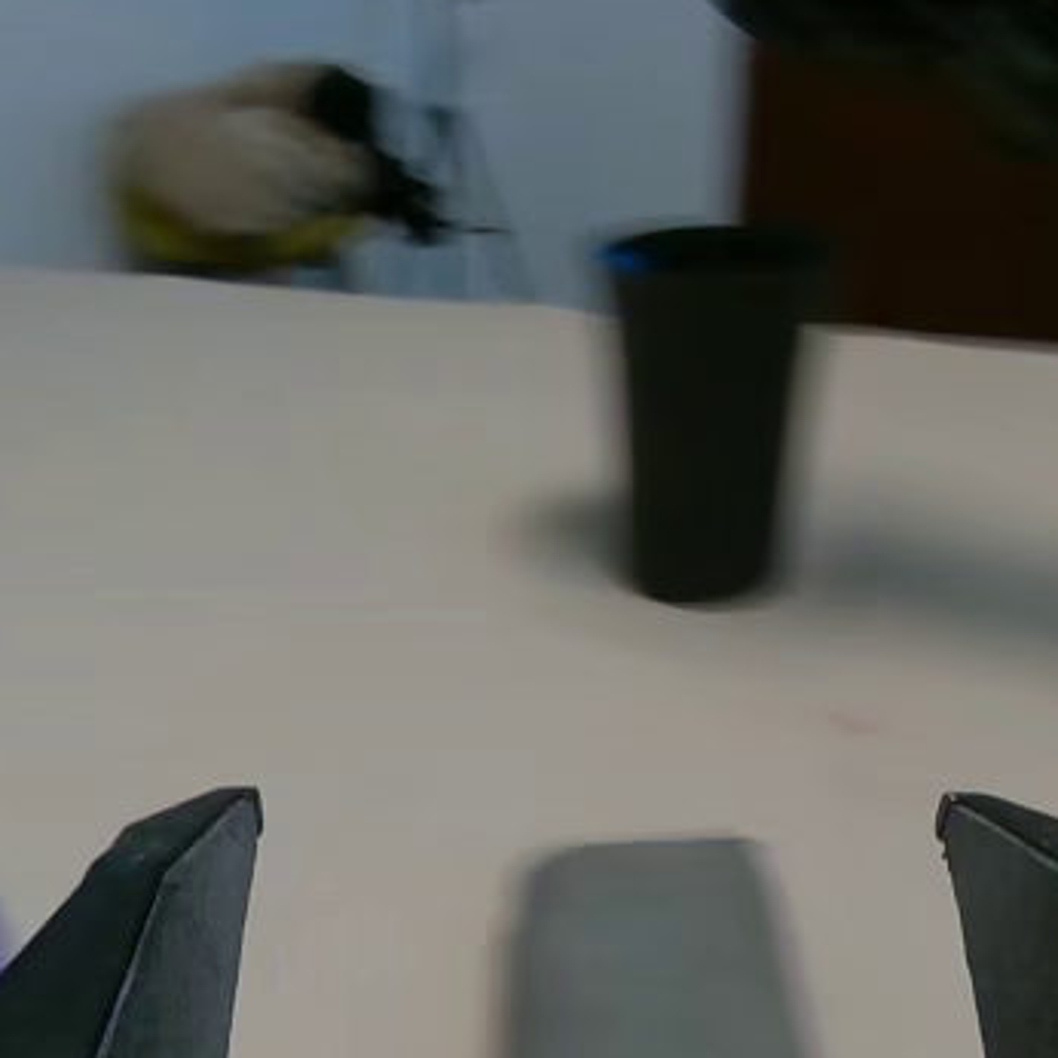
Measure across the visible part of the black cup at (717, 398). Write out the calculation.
Physical size ≈ 12.7 cm
Edge pixels: (717, 227), (717, 600)
Apparent size = 600 - 227 = 373 px
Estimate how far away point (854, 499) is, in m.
0.47
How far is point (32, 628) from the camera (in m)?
0.43
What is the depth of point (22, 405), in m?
0.67
